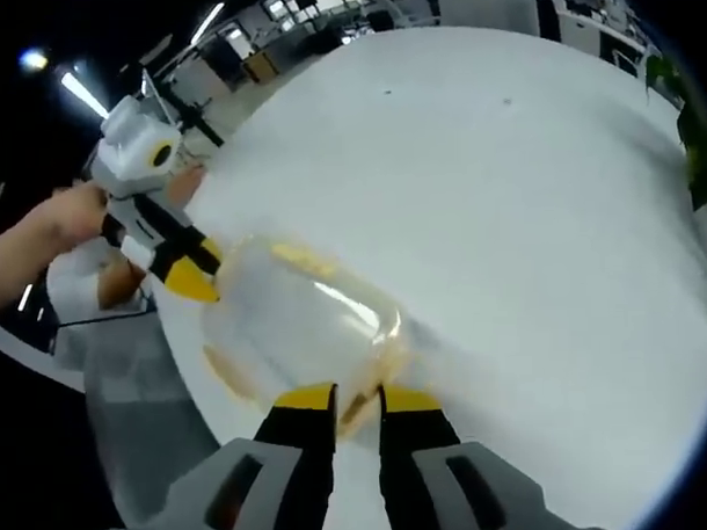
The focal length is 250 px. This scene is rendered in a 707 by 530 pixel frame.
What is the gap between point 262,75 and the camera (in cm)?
335.8

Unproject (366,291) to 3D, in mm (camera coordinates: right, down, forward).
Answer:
(12, 24, 222)

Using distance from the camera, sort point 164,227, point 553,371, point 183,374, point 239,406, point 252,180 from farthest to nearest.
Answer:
point 252,180
point 183,374
point 239,406
point 164,227
point 553,371

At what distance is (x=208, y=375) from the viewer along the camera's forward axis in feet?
0.873

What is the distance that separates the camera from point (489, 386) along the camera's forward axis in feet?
0.493

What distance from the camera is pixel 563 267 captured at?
0.156m

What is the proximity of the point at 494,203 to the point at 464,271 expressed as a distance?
80mm

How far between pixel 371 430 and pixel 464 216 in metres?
0.211

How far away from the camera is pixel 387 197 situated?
0.261m

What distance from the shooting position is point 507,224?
19.5 centimetres

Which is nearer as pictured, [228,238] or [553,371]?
[553,371]

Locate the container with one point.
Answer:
(298, 325)

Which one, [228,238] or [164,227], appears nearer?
[164,227]

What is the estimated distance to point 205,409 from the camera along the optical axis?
245 millimetres

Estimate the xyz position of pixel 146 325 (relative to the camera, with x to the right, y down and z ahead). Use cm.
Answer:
(-41.4, 11.8, 35.1)

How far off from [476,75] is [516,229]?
0.346 metres

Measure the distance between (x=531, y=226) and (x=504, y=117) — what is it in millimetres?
183

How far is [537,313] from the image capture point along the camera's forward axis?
6.11 inches
